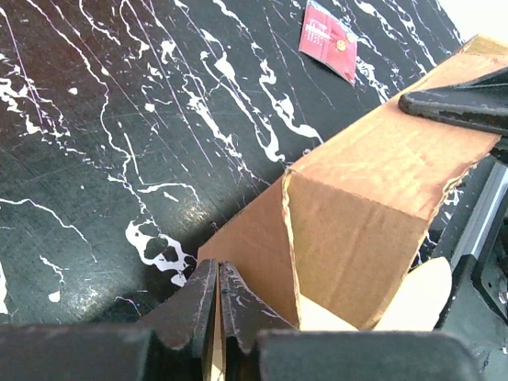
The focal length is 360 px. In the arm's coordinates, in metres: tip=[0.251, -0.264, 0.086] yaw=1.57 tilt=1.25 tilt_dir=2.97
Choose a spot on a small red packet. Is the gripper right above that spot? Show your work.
Small red packet: at (328, 41)
Where the gripper would land: (216, 270)
Gap right in the image ≈ 0.148 m
Gap up in the image ≈ 0.255 m
Image right, in the arm's axes = (cos(yaw), sin(yaw)) = (cos(1.57), sin(1.57)) = (0.001, 1.000)
Image up, in the arm's axes = (-sin(yaw), cos(yaw)) = (-1.000, 0.001)
Move = gap right · image right + gap up · image up = 0.148 · (0.001, 1.000) + 0.255 · (-1.000, 0.001) = (-0.255, 0.148) m
Target = tip + move = (0.251, -0.264) + (-0.255, 0.148) = (-0.004, -0.116) m
Length of the move = √((-0.255)² + 0.148²) = 0.295 m
Lined up (within 0.02 m)? 0.295 ≥ 0.02, so no
